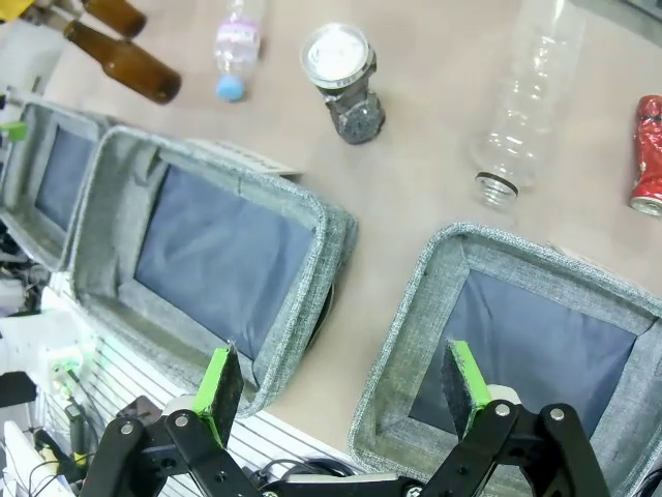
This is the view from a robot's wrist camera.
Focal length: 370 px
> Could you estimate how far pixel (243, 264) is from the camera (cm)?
It's about 40.8 cm away.
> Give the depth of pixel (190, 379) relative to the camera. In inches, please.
It's roughly 13.6 in from the lens.
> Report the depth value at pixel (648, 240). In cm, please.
It's roughly 29.1 cm from the lens.
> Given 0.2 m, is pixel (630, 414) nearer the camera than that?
Nope.
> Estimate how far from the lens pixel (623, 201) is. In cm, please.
About 30.2 cm.
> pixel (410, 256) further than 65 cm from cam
Nope.
